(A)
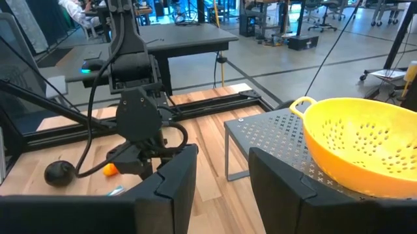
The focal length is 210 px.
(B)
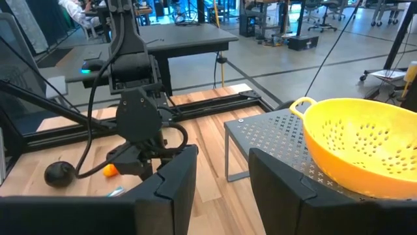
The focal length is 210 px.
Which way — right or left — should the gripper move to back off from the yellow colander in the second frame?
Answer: Left
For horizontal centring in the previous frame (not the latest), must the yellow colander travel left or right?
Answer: Left
